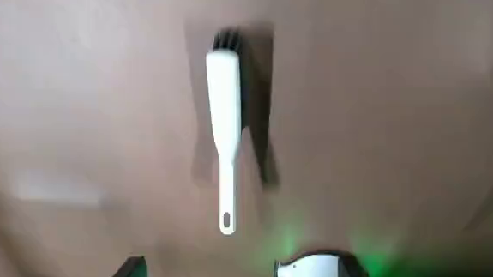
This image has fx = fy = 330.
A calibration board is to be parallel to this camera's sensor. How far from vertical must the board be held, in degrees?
55

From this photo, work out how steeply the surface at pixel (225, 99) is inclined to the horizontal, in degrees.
5

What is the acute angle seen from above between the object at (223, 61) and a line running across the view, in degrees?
89

